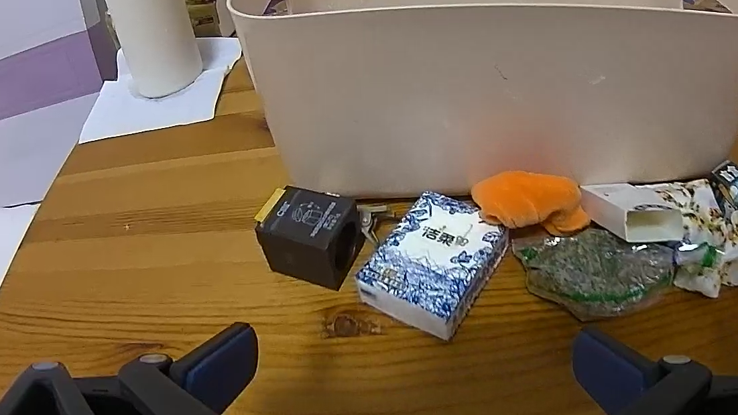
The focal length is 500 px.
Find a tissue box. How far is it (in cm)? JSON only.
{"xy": [425, 275], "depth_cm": 21.3}
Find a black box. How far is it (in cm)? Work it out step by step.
Location: (310, 236)
Edges: (256, 218), (359, 249)
Size in the image = √((359 − 256)² + (249 − 218)²) = 108 px
Real size ≈ 5.2 cm
Distance from the camera = focal length × real size ÷ size in the image = 500 × 5.2 ÷ 108 = 24.1 cm
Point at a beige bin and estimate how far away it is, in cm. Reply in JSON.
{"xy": [448, 49], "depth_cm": 19.9}
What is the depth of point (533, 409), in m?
0.190
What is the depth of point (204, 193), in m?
0.292
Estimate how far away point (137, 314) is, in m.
0.229
